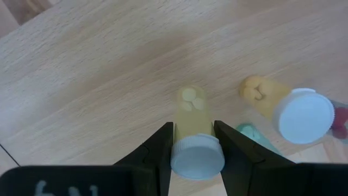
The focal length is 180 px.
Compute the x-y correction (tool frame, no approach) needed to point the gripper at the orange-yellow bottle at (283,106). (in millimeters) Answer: 42 millimeters right; 22 millimeters up.
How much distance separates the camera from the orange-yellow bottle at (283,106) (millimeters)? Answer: 86 millimeters.
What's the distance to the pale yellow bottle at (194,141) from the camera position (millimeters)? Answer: 79 millimeters.
